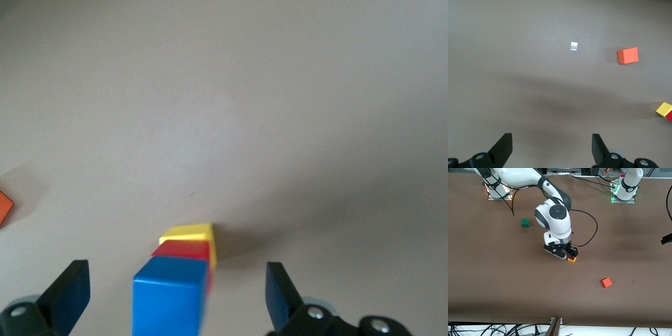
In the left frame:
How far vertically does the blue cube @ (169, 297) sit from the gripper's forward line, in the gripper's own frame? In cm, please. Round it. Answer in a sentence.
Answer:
The up/down move of the end effector in its own frame that lines it up with the blue cube @ (169, 297) is 5 centimetres down.
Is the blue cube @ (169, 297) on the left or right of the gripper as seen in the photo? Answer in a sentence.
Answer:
With the gripper as reference, the blue cube @ (169, 297) sits to the left.
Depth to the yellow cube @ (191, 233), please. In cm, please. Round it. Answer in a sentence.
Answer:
Looking through the camera, the yellow cube @ (191, 233) is about 33 centimetres away.
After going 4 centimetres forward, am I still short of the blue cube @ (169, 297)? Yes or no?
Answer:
Yes.
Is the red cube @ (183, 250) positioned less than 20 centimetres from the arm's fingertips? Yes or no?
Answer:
Yes.
